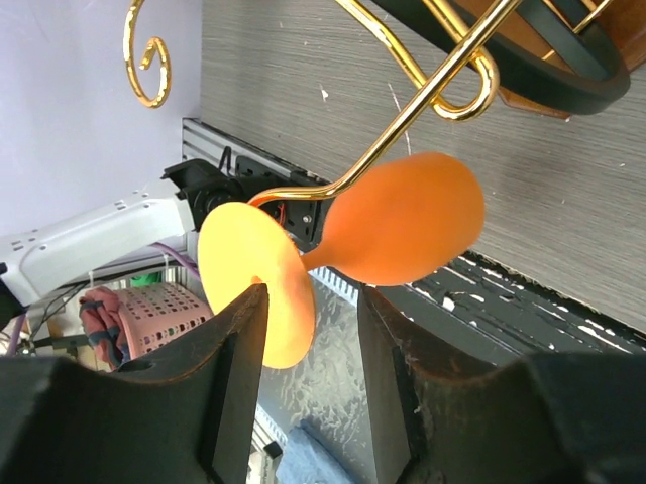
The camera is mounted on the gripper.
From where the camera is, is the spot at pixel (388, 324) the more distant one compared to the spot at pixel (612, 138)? No
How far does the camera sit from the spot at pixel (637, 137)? 10.4 inches
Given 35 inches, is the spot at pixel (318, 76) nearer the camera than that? Yes
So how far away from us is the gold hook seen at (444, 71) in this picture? 3.8 inches
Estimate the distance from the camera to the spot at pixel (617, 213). 11.1 inches
